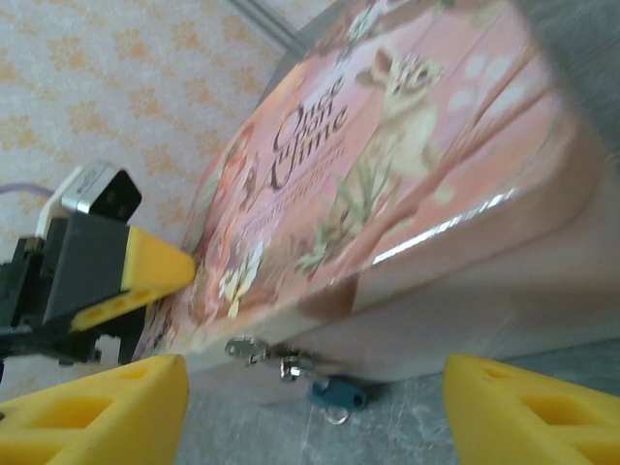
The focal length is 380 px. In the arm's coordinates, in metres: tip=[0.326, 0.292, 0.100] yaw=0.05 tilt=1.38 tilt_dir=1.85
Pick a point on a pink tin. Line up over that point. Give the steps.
Pink tin: at (406, 194)
Spot straight below the gripper: (315, 371)
Offset right in the picture ≈ 0.038 m
Offset up in the picture ≈ 0.032 m
Picture right, in the arm's axes = (cos(yaw), sin(yaw)) = (cos(0.05), sin(0.05)) = (0.999, 0.050)
Picture up, in the arm's axes = (-sin(yaw), cos(yaw)) = (-0.050, 0.999)
Move = offset right · picture right + offset up · picture up = 0.038 · (0.999, 0.050) + 0.032 · (-0.050, 0.999) = (0.036, 0.034) m
Target = tip + move = (0.326, 0.292) + (0.036, 0.034) = (0.362, 0.326) m
Length of the move = √(0.036² + 0.034²) = 0.050 m
Lined up to begin with (within 0.02 m)? 0.050 ≥ 0.02, so no
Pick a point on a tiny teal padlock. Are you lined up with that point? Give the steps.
Tiny teal padlock: at (337, 395)
Spot straight below the gripper: (315, 371)
Offset right in the picture ≈ -0.059 m (measured parallel to the ground, though from here the point appears right of the landing spot)
Offset up in the picture ≈ 0.031 m (measured parallel to the ground, though from here the point appears below the landing spot)
Picture right, in the arm's axes = (cos(yaw), sin(yaw)) = (cos(0.05), sin(0.05)) = (0.999, 0.050)
Picture up, in the arm's axes = (-sin(yaw), cos(yaw)) = (-0.050, 0.999)
Move = offset right · picture right + offset up · picture up = -0.059 · (0.999, 0.050) + 0.031 · (-0.050, 0.999) = (-0.060, 0.028) m
Target = tip + move = (0.326, 0.292) + (-0.060, 0.028) = (0.266, 0.320) m
Length of the move = √((-0.060)² + 0.028²) = 0.066 m
Lined up (within 0.02 m)? 0.066 ≥ 0.02, so no
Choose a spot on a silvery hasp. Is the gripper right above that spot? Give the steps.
Silvery hasp: at (266, 351)
Spot straight below the gripper: (315, 371)
Offset right in the picture ≈ -0.044 m
Offset up in the picture ≈ 0.028 m
Picture right, in the arm's axes = (cos(yaw), sin(yaw)) = (cos(0.05), sin(0.05)) = (0.999, 0.050)
Picture up, in the arm's axes = (-sin(yaw), cos(yaw)) = (-0.050, 0.999)
Move = offset right · picture right + offset up · picture up = -0.044 · (0.999, 0.050) + 0.028 · (-0.050, 0.999) = (-0.045, 0.026) m
Target = tip + move = (0.326, 0.292) + (-0.045, 0.026) = (0.281, 0.318) m
Length of the move = √((-0.045)² + 0.026²) = 0.052 m
Lined up (within 0.02 m)? 0.052 ≥ 0.02, so no
